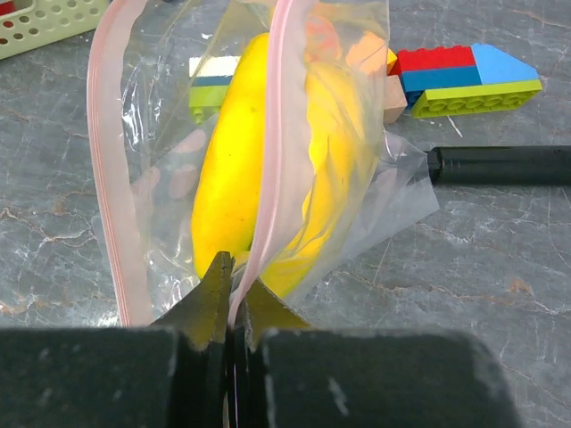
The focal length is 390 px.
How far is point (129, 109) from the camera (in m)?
0.36
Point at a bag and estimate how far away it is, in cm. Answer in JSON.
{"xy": [239, 158], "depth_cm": 16.7}
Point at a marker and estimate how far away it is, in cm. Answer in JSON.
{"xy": [525, 165], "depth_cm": 30.0}
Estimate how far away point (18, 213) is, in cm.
33.5
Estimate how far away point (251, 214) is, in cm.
16.6
